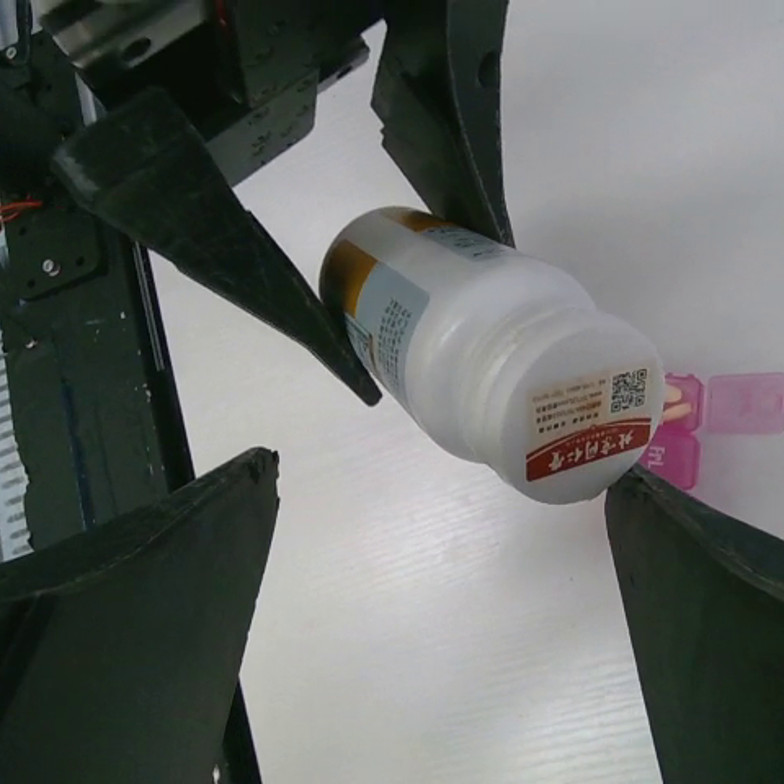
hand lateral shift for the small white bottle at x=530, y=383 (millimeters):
17 to the right
